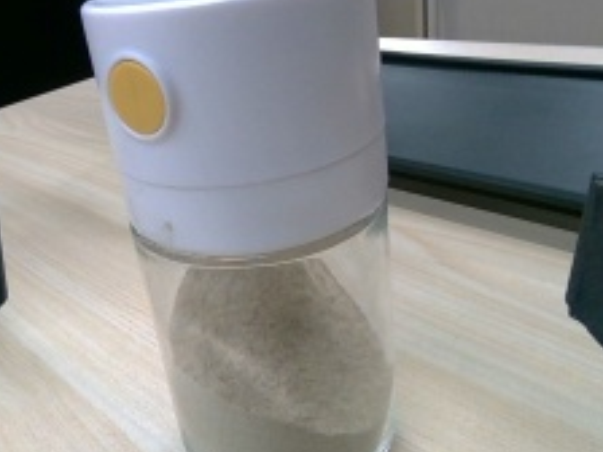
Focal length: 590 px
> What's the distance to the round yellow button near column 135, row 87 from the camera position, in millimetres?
That's 106 mm.
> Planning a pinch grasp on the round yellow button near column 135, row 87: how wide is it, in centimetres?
I'd estimate 1.4 cm.
